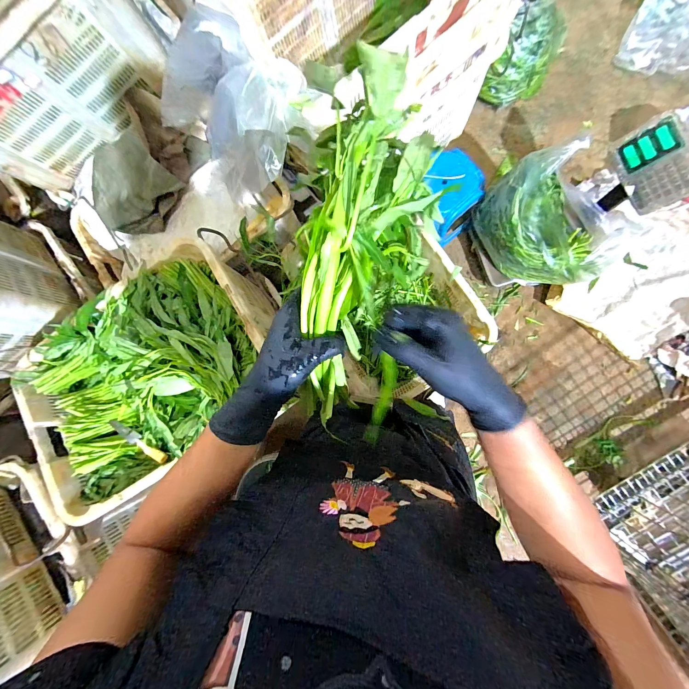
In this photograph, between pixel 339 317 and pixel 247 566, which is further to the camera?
pixel 339 317

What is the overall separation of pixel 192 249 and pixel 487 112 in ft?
4.67

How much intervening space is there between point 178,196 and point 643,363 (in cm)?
179.5

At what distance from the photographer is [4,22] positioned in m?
0.63

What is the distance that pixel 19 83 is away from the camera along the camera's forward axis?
0.72 m

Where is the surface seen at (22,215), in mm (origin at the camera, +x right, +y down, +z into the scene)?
(-1168, -470, 1063)

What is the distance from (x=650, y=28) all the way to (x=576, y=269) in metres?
1.22

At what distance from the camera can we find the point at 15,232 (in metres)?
1.01

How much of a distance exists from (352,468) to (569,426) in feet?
4.11

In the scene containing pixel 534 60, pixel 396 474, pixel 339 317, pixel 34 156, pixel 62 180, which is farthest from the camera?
pixel 534 60

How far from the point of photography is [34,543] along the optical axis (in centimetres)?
71.5

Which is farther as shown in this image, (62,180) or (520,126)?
(520,126)

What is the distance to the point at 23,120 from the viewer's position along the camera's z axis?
78.0 cm

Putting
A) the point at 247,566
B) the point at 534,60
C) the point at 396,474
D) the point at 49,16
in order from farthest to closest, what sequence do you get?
the point at 534,60, the point at 49,16, the point at 396,474, the point at 247,566

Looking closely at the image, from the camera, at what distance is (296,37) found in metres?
0.89

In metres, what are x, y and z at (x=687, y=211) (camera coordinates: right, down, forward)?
(1.390, -0.537, 1.185)

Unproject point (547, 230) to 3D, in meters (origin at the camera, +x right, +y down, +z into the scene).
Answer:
(0.688, -0.386, 0.993)

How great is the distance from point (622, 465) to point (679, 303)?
67.7 cm

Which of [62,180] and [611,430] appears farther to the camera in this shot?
[611,430]

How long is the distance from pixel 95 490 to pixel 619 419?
1.79 meters

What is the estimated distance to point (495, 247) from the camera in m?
1.08

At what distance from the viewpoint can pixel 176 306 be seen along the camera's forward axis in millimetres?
721

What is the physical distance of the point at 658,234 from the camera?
113.4 cm
